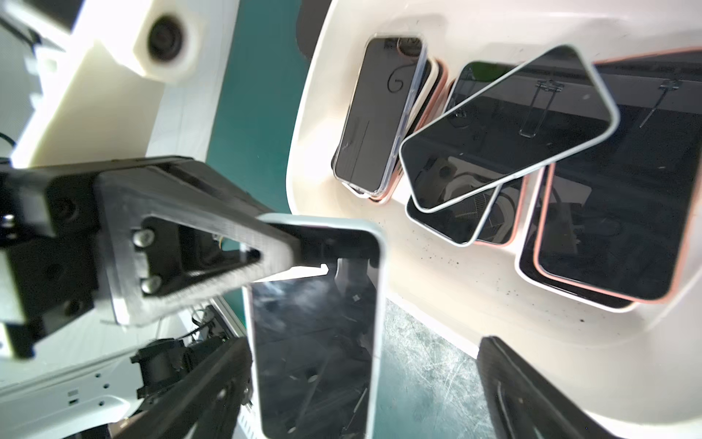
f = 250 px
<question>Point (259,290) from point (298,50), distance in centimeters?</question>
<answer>They're about 40.3 cm apart.</answer>
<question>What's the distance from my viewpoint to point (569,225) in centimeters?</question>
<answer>It's 18.4 cm away.</answer>
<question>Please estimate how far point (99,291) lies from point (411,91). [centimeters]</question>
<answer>I'd say 25.9 cm.</answer>
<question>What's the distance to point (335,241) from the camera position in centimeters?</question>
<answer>11.8 cm.</answer>
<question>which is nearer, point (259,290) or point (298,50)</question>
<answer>Point (259,290) is closer.</answer>
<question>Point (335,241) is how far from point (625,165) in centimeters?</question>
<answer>It comes to 20.3 cm.</answer>
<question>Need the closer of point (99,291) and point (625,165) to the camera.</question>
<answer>Closer: point (99,291)</answer>
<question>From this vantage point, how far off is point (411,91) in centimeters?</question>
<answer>I'd say 24.4 cm.</answer>
